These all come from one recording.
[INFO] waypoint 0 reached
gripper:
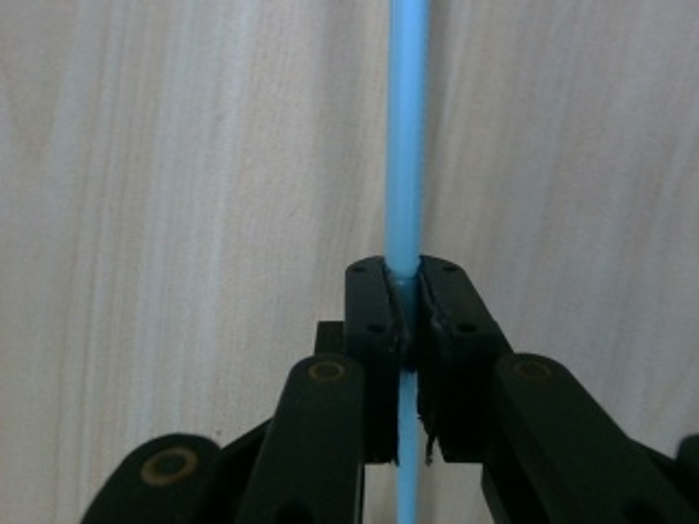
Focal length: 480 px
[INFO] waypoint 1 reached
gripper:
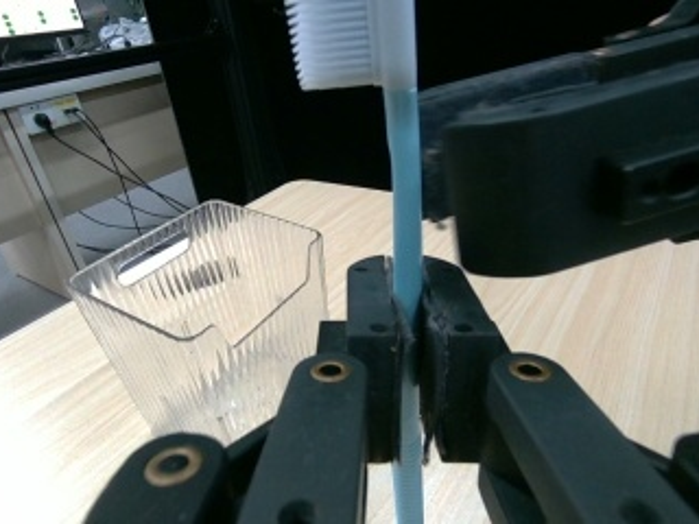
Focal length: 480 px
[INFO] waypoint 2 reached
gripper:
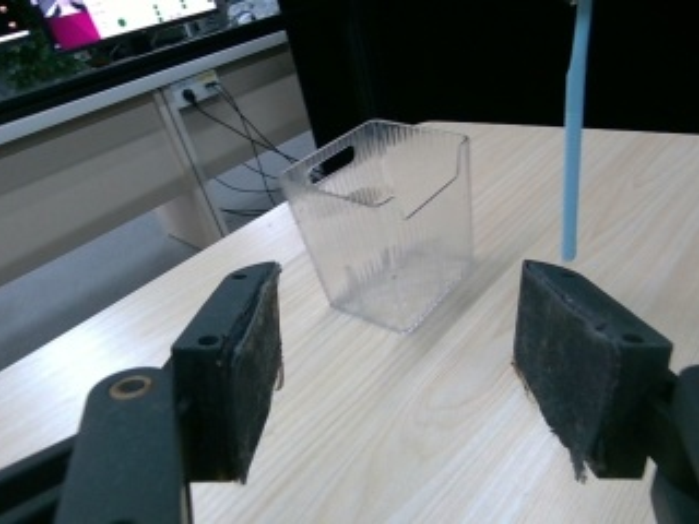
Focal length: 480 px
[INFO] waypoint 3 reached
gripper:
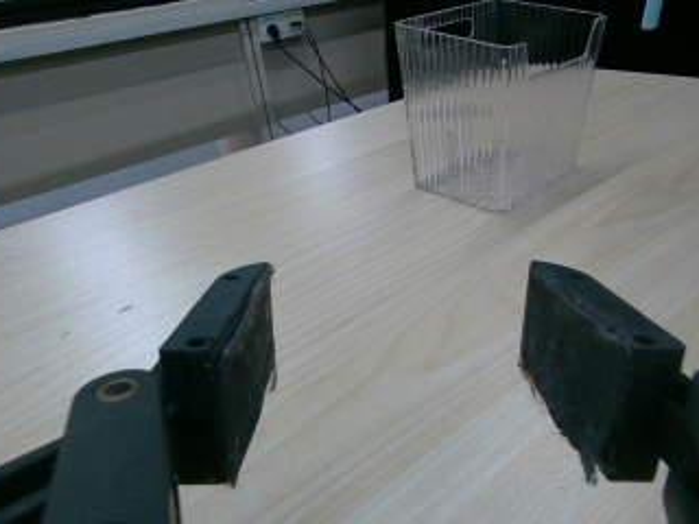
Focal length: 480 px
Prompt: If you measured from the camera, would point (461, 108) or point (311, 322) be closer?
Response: point (311, 322)

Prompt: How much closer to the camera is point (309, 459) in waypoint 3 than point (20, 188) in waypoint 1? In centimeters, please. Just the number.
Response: 109.7

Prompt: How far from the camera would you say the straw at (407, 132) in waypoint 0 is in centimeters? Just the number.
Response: 8.4

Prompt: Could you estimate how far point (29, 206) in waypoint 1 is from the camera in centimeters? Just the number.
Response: 130.1

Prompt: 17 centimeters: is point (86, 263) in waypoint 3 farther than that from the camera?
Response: Yes.

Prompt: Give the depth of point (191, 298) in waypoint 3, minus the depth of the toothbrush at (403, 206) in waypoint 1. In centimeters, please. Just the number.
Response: 18.9

